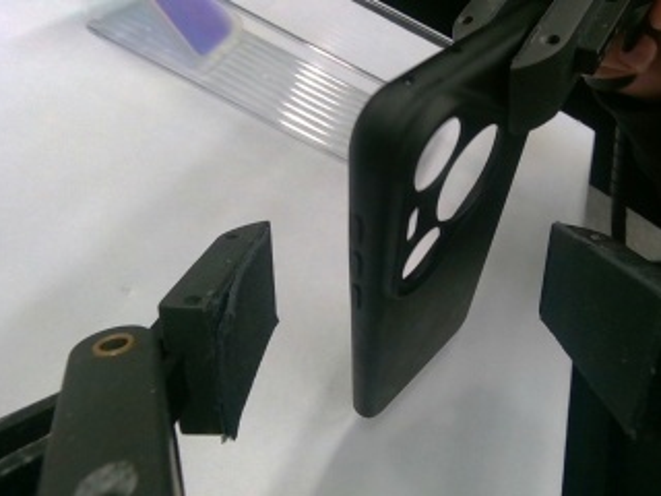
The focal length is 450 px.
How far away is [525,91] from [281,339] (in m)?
0.183

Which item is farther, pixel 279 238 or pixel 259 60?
pixel 259 60

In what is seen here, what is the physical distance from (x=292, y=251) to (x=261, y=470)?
0.121 meters

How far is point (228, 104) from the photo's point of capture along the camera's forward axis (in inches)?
13.04

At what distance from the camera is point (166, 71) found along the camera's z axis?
334 mm

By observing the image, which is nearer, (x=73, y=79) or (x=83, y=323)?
(x=83, y=323)

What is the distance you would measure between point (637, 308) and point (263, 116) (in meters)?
0.299

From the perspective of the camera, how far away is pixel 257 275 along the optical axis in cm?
9.4

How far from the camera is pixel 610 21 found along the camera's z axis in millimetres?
115

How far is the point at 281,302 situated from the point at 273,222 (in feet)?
0.183

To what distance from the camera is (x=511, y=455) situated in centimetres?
23.3

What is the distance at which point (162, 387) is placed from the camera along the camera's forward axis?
0.207 feet

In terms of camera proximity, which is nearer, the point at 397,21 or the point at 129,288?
the point at 129,288

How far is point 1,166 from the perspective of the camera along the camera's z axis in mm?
256

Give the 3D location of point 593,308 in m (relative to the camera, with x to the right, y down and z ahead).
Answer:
(0.053, 0.012, 0.085)

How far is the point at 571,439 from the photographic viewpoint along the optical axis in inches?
9.88

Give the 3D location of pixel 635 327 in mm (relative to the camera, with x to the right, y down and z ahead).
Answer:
(53, 14, 74)
